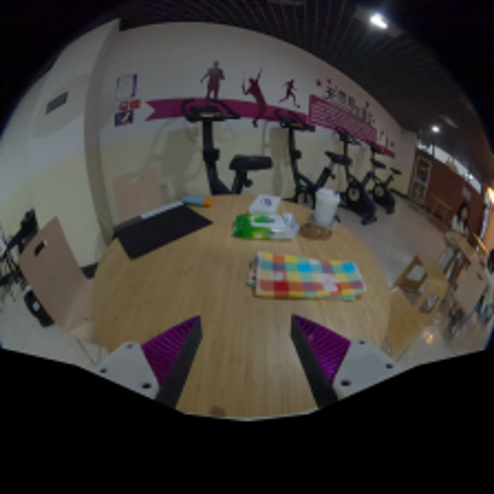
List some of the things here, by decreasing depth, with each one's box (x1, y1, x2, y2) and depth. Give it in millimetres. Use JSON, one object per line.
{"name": "black exercise bike", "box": [366, 141, 401, 214], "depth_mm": 3548}
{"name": "black exercise bike", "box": [335, 128, 377, 225], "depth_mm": 2936}
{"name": "black exercise bike", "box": [273, 108, 342, 210], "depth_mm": 2121}
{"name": "black exercise bike", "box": [181, 99, 273, 196], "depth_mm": 1434}
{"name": "wooden chair", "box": [112, 168, 163, 223], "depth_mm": 1255}
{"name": "white card", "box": [249, 194, 280, 214], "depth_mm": 804}
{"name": "white plastic cup", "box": [313, 187, 340, 227], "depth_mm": 620}
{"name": "green wet wipes pack", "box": [232, 214, 300, 240], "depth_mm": 618}
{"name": "black mat", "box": [115, 205, 212, 258], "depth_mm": 575}
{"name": "colorful checkered cloth", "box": [249, 251, 366, 300], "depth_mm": 454}

